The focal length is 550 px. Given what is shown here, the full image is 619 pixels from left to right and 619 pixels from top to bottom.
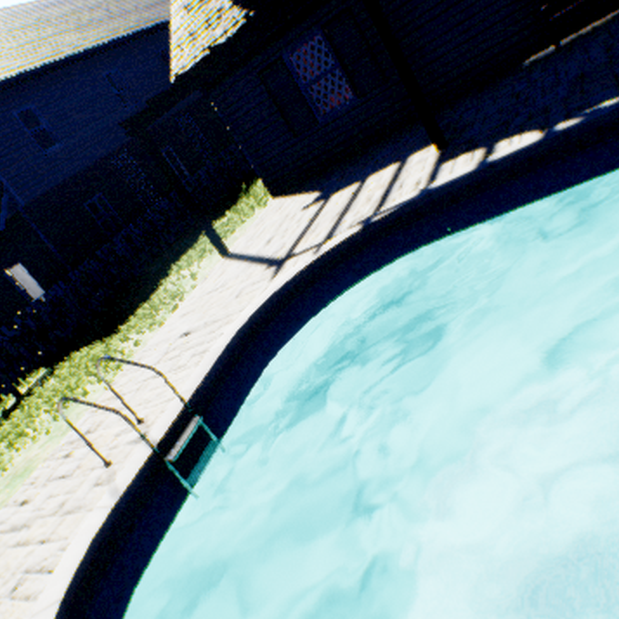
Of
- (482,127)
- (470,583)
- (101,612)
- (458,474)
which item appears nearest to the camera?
(101,612)

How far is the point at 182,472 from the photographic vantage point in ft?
19.1

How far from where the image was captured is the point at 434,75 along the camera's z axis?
11488mm

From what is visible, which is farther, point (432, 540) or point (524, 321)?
point (524, 321)

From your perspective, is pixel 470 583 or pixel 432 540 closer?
pixel 470 583

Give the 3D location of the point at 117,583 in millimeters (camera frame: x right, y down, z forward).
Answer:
(-1750, 2489, 4782)

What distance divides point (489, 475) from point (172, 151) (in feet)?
68.4

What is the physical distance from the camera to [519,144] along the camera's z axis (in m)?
7.09

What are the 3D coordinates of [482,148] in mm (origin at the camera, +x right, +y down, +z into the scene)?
(2344, -2183, 7935)

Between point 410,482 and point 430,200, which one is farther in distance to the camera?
point 430,200

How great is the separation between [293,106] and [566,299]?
24.8ft

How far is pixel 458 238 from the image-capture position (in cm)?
780

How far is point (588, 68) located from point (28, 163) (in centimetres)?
1610

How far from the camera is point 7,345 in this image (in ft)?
39.7

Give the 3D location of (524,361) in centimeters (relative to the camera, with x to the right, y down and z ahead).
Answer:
(290, 73, 776)

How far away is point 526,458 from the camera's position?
6.33m

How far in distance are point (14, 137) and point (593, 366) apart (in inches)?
701

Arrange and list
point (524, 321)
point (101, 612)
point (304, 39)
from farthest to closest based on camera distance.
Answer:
point (304, 39) > point (524, 321) > point (101, 612)

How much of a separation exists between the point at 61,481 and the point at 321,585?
3.29 m

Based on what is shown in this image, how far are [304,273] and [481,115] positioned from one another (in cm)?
418

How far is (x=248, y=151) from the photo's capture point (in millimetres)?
13617

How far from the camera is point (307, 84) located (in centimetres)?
1231

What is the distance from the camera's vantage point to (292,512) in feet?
23.2
